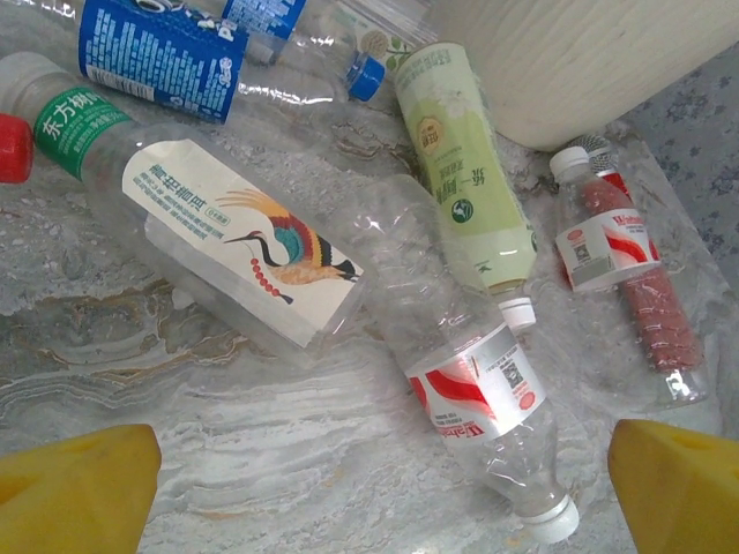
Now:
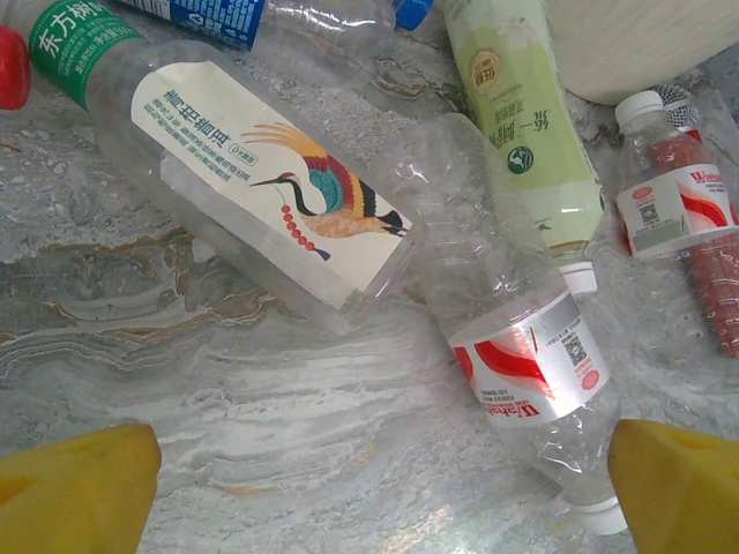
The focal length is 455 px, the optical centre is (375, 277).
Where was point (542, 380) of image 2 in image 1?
[484, 402]
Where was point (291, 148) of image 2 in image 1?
[258, 210]
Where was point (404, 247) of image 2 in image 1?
[357, 291]
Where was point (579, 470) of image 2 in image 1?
[523, 483]
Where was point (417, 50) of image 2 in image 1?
[372, 116]
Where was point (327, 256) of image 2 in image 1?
[290, 301]
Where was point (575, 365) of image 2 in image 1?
[513, 388]
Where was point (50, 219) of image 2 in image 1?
[45, 275]
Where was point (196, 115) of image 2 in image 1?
[177, 185]
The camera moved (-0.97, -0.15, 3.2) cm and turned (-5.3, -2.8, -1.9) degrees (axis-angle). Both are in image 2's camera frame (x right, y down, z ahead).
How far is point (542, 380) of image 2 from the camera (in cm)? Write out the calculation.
Match in image 1: (484, 402)
Lens distortion: small
Corrected for the turn = (484, 402) rotated by (5.3, 2.8, 1.9) degrees = (502, 363)
Parallax in x = 502 - 542 = -40 px
Pixels from centre = 502 - 375 = 127 px
Depth = (focal length × move right - pixels from centre × move ahead) / parallax = (455 × (-0.97) - 127 × 3.2) / (-40) = (-441.35 - 406.4) / (-40) = -847.75 / (-40) = 21.2 cm
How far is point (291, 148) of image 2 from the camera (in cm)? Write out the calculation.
Match in image 1: (258, 210)
Lens distortion: small
Corrected for the turn = (258, 210) rotated by (5.3, 2.8, 1.9) degrees = (283, 164)
Parallax in y = 164 - 148 = 16 px
Pixels from centre = 164 - 277 = -113 px
Depth = (focal length × move down - pixels from centre × move ahead) / parallax = (455 × (-0.15) - (-113) × 3.2) / 16 = (-68.25 - (-361.6)) / 16 = 293.35 / 16 = 18.3 cm
